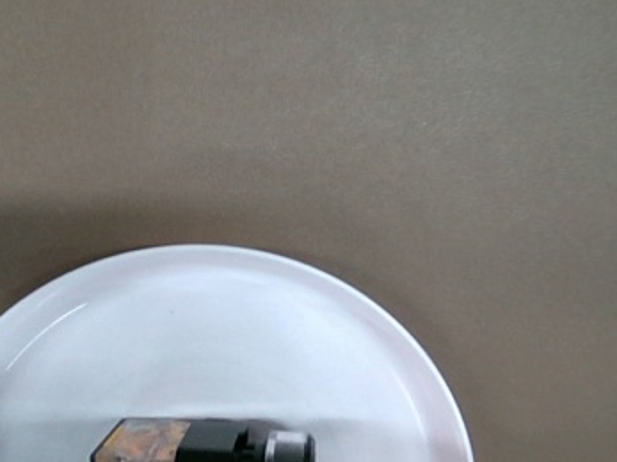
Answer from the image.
Kindly provide the distance between the point at (521, 79) and the white plate at pixel (45, 370). (in centimetres) No need to be exact. Answer: 18
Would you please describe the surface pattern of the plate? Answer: Plain, smooth and glossy
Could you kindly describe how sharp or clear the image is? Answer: Slightly blurry and grainy
need distance the point at (237, 63) to the point at (304, 356)
(in centimetres) No need to be exact. Answer: 10
What is the direct line distance between the point at (84, 118) and the point at (612, 366), in centimetres? No need to be exact. Answer: 20
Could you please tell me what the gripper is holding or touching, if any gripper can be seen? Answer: No gripper is visible
